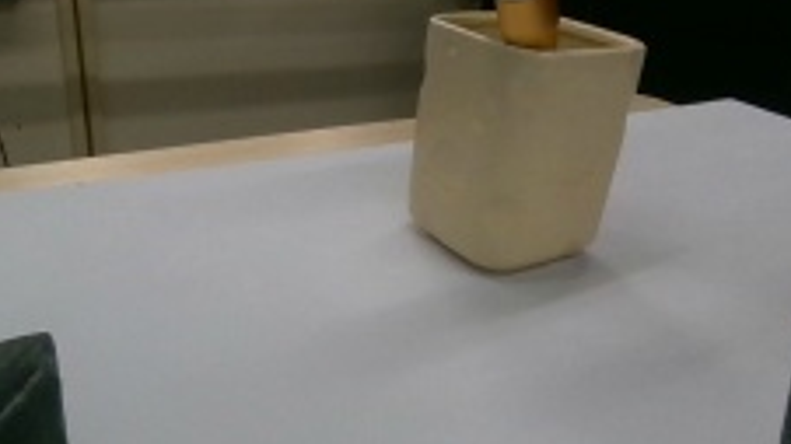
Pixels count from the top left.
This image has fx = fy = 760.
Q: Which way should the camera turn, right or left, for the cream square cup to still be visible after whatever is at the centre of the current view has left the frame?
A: right
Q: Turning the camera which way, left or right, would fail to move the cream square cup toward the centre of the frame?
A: left
